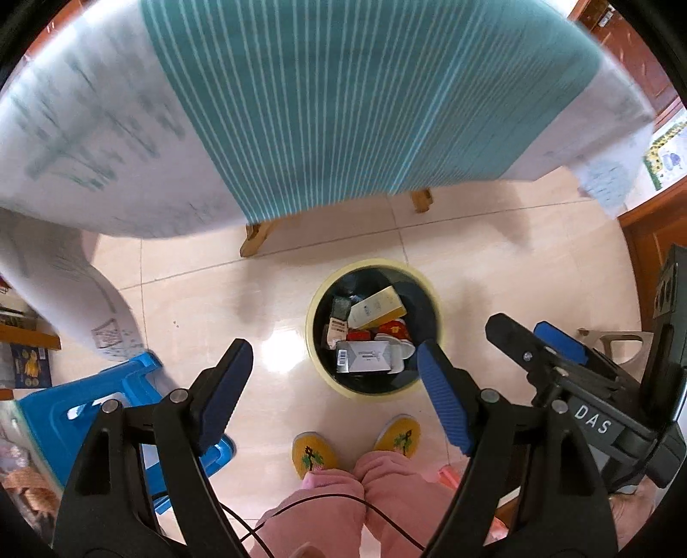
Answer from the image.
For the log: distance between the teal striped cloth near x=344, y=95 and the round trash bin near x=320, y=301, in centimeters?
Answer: 37.8 centimetres
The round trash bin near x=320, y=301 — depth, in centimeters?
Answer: 44.9 centimetres
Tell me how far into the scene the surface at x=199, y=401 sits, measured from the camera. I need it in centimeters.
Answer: 7.0 centimetres
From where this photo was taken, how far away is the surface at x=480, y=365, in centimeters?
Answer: 67.1 centimetres
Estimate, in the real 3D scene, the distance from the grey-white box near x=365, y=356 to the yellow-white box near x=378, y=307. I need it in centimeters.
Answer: 10.7 centimetres
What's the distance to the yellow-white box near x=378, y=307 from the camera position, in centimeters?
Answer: 53.6 centimetres
